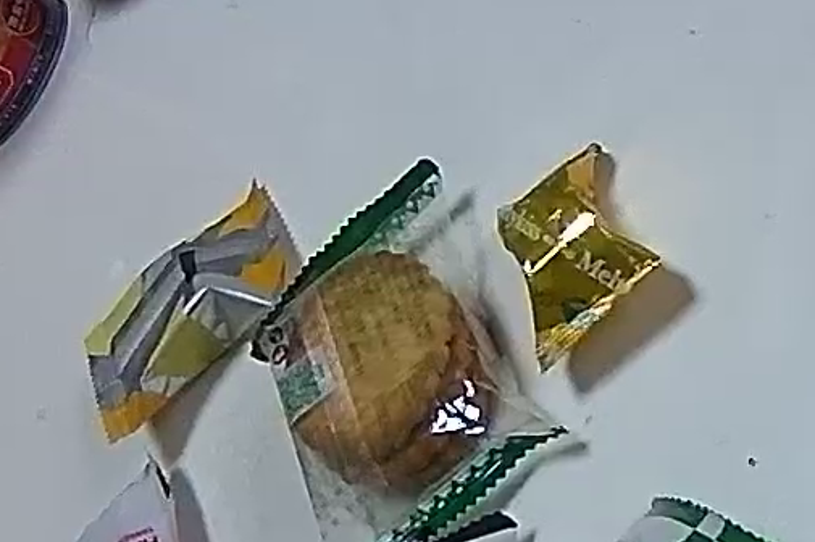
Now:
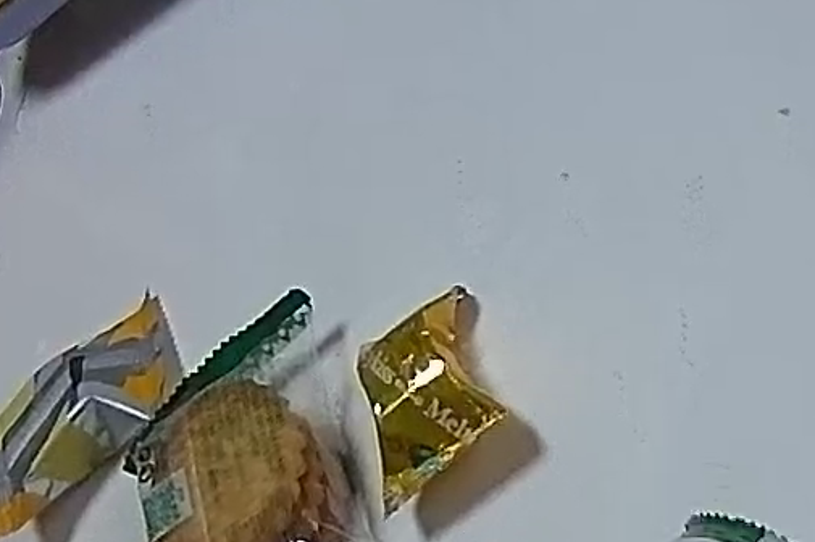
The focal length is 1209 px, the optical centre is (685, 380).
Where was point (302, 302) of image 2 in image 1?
[430, 172]
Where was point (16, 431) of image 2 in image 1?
[127, 332]
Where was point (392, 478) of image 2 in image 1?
[545, 334]
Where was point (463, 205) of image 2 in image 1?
[588, 68]
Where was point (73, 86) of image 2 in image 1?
out of view
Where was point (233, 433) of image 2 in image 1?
[372, 304]
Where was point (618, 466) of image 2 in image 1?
[776, 306]
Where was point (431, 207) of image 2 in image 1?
[553, 72]
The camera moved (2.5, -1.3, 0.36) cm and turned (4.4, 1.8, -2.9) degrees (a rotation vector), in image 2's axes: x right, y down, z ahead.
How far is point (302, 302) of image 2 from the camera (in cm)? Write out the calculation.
Same point in image 1: (430, 172)
Lens distortion: too large to triangulate
Estimated depth ≈ 28.6 cm
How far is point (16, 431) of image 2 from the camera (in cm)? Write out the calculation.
Same point in image 1: (127, 332)
Lens distortion: too large to triangulate
Estimated depth ≈ 32.0 cm
